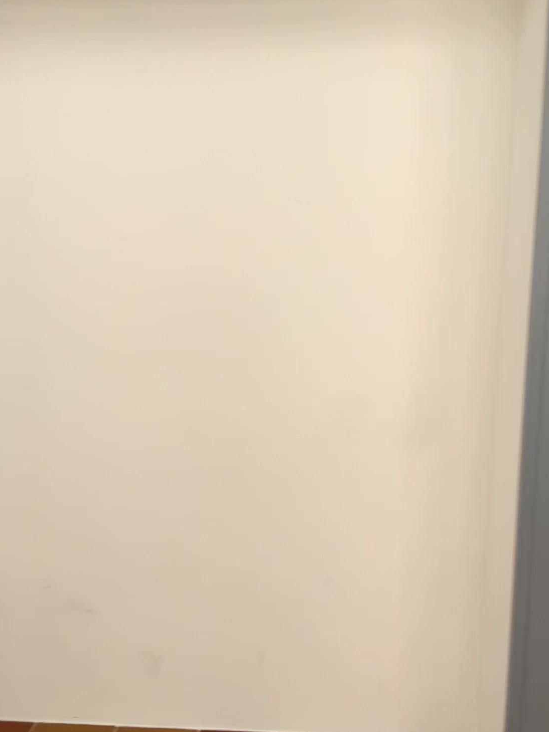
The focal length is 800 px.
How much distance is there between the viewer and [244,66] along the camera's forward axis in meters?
1.98

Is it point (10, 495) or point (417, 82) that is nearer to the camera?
point (417, 82)

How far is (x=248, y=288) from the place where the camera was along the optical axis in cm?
208

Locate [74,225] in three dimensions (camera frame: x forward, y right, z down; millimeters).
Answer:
(2092, -516, -364)

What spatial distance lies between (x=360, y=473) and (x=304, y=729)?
2.66 feet

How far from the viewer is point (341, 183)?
2014 millimetres

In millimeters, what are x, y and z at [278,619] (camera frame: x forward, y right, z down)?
(2261, 10, 726)

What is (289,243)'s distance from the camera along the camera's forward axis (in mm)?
2054

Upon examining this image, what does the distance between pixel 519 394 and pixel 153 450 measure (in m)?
0.99

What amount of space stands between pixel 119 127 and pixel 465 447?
47.8 inches

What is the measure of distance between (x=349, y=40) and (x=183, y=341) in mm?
856

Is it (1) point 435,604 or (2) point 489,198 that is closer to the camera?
(2) point 489,198

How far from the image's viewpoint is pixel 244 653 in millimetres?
2292

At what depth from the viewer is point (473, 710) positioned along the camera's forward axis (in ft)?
7.30

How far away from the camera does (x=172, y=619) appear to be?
229 centimetres

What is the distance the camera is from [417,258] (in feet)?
6.68

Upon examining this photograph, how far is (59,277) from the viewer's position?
2.12m

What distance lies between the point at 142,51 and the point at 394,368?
3.32 ft

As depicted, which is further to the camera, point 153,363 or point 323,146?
point 153,363

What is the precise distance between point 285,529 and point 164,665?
0.56 meters

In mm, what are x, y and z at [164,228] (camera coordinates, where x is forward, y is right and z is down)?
(2075, -281, -353)
